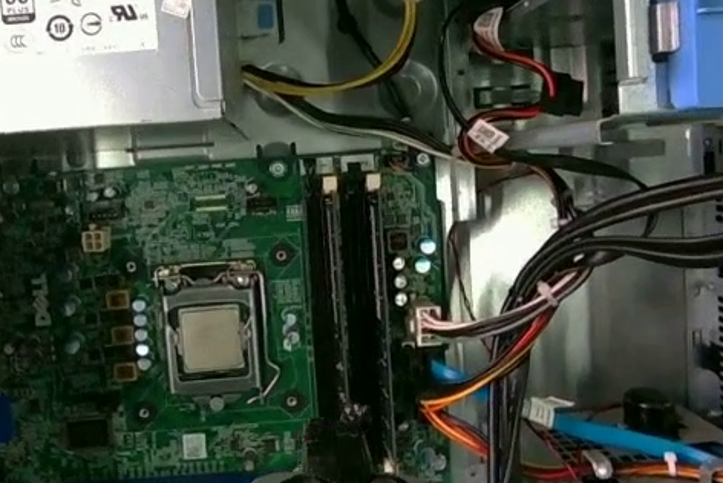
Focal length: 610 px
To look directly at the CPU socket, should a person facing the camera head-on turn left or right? right
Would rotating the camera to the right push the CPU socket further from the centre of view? yes
